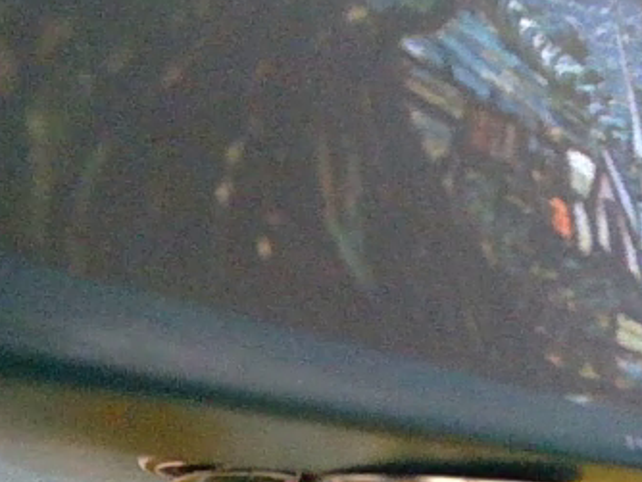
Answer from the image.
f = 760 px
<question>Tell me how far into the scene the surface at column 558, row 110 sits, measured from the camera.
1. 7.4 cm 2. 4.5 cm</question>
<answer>1.</answer>
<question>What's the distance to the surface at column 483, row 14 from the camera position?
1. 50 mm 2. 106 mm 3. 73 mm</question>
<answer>3.</answer>
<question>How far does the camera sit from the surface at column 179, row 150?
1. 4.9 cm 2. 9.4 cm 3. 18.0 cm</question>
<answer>1.</answer>
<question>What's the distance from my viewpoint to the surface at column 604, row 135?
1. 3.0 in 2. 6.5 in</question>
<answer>1.</answer>
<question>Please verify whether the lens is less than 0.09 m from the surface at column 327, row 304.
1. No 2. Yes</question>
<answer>2.</answer>
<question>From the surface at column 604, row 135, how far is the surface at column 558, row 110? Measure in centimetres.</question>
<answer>0.6 cm</answer>
